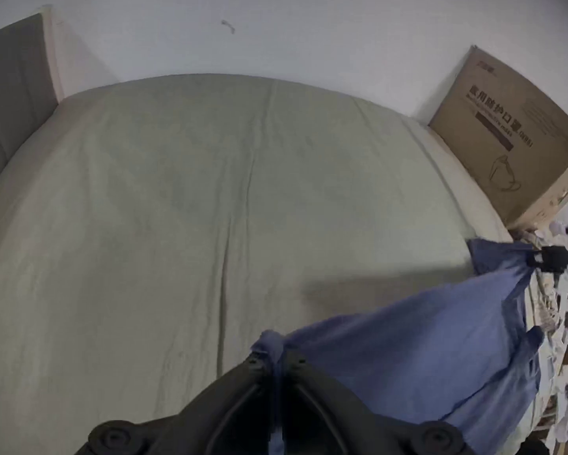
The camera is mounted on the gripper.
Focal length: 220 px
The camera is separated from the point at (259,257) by 23.9 centimetres.
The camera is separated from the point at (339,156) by 40.9 centimetres.
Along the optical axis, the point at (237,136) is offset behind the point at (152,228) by 14.3 centimetres.
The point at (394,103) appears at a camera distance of 78.2 centimetres.
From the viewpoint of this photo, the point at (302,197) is 31.2 centimetres away.
